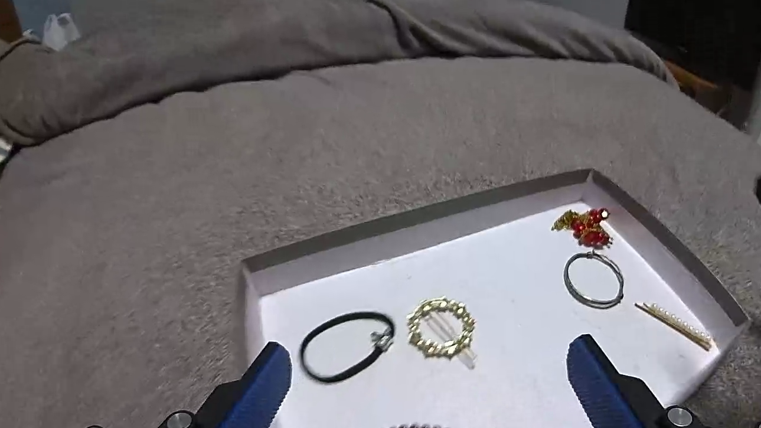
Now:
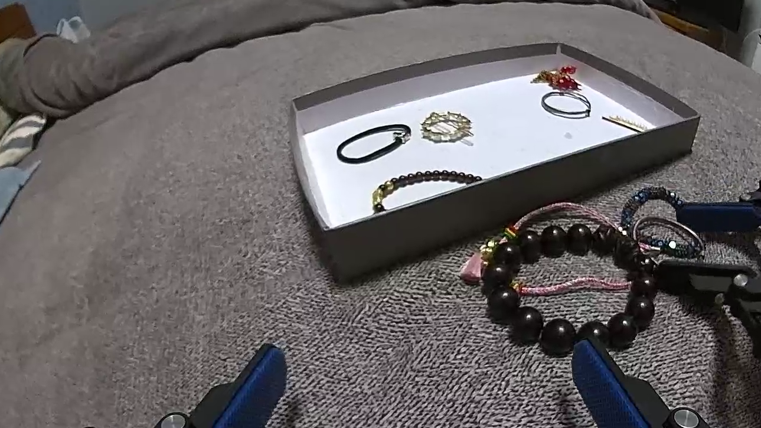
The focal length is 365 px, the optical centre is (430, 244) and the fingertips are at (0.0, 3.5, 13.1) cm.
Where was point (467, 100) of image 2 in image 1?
[471, 264]
